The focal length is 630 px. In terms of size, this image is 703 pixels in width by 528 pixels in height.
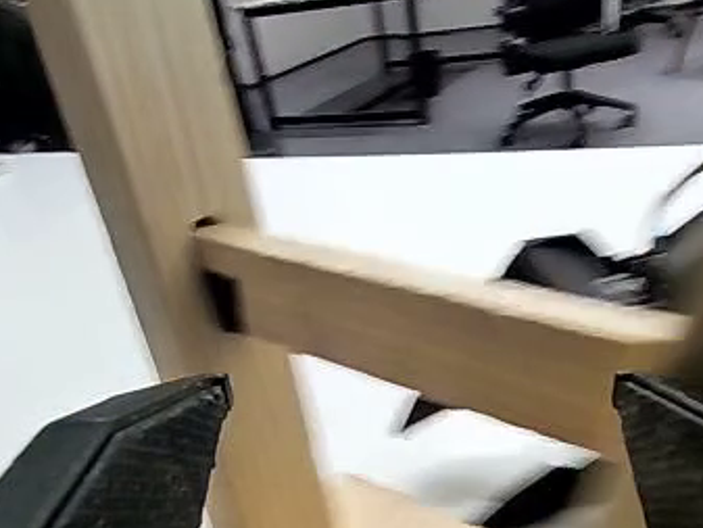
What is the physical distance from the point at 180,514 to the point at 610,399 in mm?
69

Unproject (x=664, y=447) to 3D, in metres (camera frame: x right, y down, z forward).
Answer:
(0.039, 0.023, 0.074)

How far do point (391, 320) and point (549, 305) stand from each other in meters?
0.033

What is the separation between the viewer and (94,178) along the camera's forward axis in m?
0.155

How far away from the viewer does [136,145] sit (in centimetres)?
14.5

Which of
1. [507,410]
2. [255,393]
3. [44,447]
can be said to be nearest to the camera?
[44,447]

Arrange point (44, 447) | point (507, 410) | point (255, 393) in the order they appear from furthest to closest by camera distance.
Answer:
1. point (255, 393)
2. point (507, 410)
3. point (44, 447)

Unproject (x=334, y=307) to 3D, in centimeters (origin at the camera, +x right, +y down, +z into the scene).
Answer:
(-0.3, 1.0, 13.7)

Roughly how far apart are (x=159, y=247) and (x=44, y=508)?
0.320ft

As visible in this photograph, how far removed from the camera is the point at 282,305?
14.7 cm

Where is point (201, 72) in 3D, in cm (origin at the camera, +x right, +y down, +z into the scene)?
(-3.3, -4.2, 15.0)

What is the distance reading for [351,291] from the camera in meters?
0.131

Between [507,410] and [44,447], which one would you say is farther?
[507,410]

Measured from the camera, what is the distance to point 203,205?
15.8 cm

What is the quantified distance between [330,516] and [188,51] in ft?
0.468

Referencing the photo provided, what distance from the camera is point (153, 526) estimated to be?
0.074 metres

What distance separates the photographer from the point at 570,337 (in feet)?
0.334

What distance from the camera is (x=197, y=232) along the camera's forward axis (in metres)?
0.157

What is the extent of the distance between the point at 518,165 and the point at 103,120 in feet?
1.610

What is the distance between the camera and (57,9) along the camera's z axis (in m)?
0.129

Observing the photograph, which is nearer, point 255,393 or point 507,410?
point 507,410

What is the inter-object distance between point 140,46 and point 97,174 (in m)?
0.032
